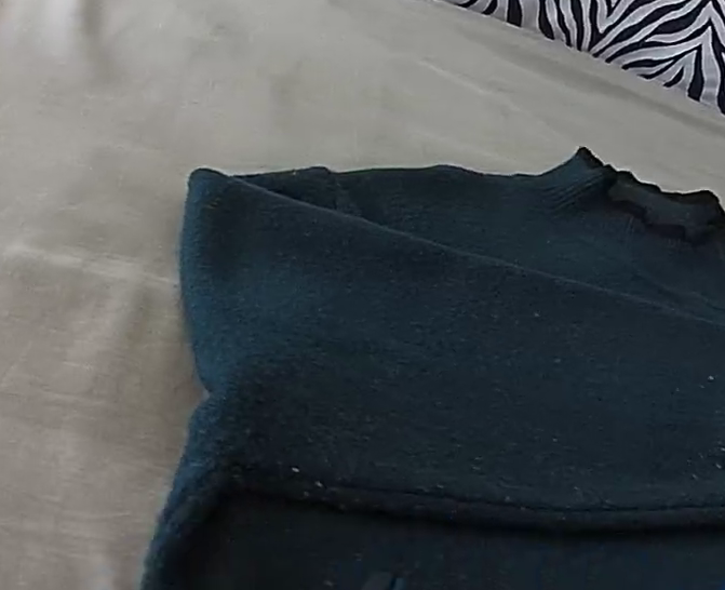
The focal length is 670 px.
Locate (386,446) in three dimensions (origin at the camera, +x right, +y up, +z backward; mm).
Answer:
(7, -47, -202)

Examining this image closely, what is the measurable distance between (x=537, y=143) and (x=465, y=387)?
0.771 ft

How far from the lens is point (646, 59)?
2.220 feet

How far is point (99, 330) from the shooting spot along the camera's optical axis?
21.3 cm

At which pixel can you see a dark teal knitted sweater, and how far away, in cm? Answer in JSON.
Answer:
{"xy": [518, 365], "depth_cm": 24.7}

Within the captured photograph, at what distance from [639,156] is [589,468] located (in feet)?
1.06

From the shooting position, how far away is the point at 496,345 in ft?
0.83

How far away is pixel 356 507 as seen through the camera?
183mm

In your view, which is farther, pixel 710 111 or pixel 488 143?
pixel 710 111

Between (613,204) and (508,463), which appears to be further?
(613,204)

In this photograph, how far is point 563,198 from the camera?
1.127ft

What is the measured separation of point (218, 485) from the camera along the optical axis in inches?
6.81

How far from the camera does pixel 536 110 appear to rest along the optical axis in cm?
46.5

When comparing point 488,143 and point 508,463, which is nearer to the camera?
point 508,463

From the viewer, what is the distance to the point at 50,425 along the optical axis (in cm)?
18.2

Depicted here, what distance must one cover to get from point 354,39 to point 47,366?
361 millimetres

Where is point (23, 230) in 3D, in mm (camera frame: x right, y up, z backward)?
(-137, 30, -239)

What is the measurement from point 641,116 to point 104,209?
0.47 metres
